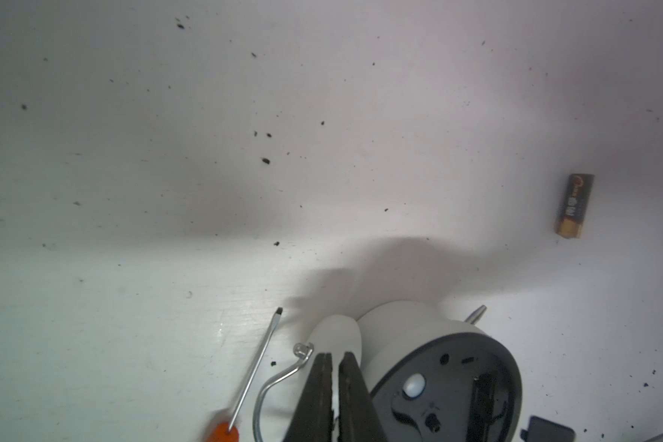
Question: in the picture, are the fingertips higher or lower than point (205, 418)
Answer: higher

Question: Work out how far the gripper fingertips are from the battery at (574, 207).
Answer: approximately 229 millimeters

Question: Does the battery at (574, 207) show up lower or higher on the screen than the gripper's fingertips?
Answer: higher

